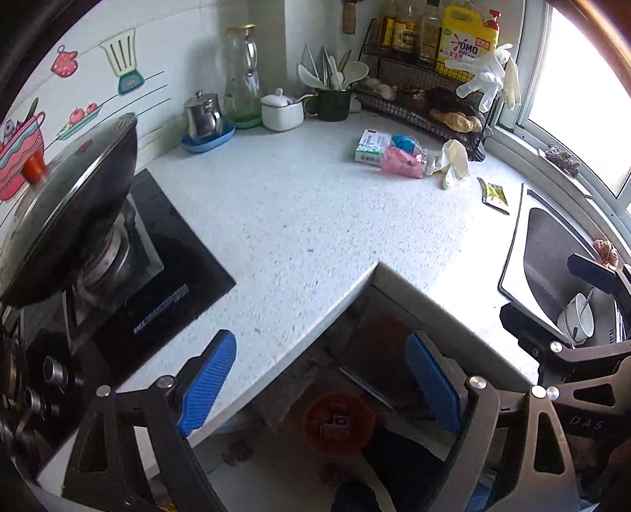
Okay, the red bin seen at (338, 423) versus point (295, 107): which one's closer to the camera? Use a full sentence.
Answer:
For the red bin seen at (338, 423) versus point (295, 107), closer to the camera is point (295, 107).
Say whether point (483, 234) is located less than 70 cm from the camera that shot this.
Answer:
yep
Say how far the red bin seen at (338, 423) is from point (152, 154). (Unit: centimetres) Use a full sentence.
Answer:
Taking depth into account, the red bin seen at (338, 423) and point (152, 154) are 102.2 cm apart.
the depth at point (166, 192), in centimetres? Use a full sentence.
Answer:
Point (166, 192) appears at a camera distance of 37.2 cm.
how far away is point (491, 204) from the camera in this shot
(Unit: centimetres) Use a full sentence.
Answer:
Point (491, 204) lies at roughly 35.5 cm from the camera.
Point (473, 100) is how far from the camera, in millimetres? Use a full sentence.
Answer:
Point (473, 100) is at a depth of 396 mm.
